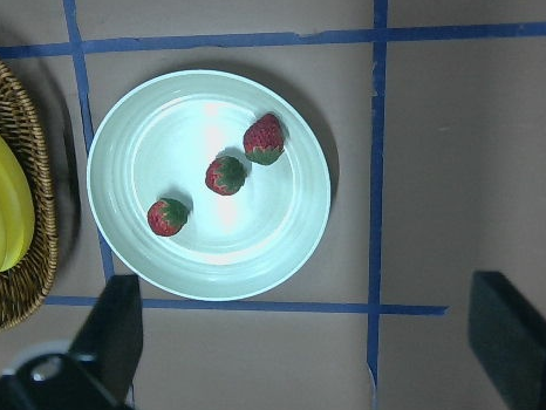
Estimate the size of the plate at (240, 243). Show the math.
Physical size: about 19.6 cm
Opposite edges: (88, 185), (329, 185)
Apparent size = 329 - 88 = 241 px
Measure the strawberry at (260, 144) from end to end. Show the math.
Physical size: about 3.5 cm
Opposite edges: (247, 158), (280, 125)
Apparent size = sqrt((280 - 247)^2 + (158 - 125)^2) = 47 px
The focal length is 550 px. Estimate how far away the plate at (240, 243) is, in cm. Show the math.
Distance from the camera = focal length * physical size / apparent size = 550 * 19.6 / 241 = 44.7 cm
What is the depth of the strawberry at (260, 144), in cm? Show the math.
Distance from the camera = focal length * physical size / apparent size = 550 * 3.5 / 47 = 41.0 cm
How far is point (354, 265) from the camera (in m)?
0.471
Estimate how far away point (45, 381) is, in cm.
9.5
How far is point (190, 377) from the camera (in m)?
0.529
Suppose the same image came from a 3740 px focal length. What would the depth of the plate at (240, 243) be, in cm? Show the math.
Distance from the camera = focal length * physical size / apparent size = 3740 * 19.6 / 241 = 304.2 cm
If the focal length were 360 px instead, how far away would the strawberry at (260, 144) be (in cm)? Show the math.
Distance from the camera = focal length * physical size / apparent size = 360 * 3.5 / 47 = 26.8 cm
